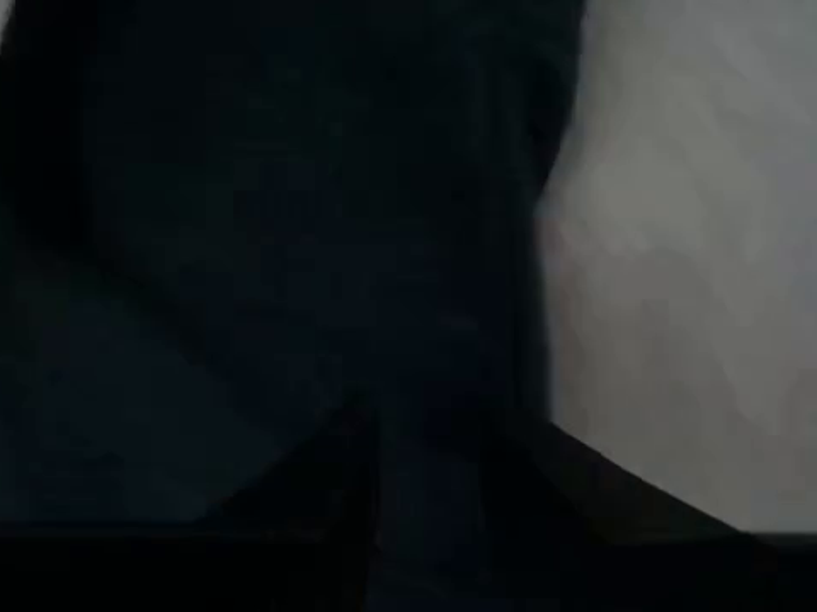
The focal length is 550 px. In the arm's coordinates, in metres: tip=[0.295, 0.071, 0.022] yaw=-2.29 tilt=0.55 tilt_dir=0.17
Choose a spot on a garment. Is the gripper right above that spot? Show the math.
Garment: pixel (261, 186)
Where the gripper would land: (467, 382)
Gap right in the image: about -0.060 m
Gap up in the image: about 0.052 m
Image right, in the arm's axes = (cos(yaw), sin(yaw)) = (cos(-2.29), sin(-2.29)) = (-0.659, -0.752)
Image up, in the arm's axes = (-sin(yaw), cos(yaw)) = (0.752, -0.659)
Move = gap right * image right + gap up * image up = -0.060 * (-0.659, -0.752) + 0.052 * (0.752, -0.659) = (0.079, 0.011) m
Target = tip + move = (0.295, 0.071) + (0.079, 0.011) = (0.374, 0.082) m
Distance to move = sqrt(0.079^2 + 0.011^2) = 0.080 m
Lined up (within 0.02 m)? 0.080 >= 0.02, so no
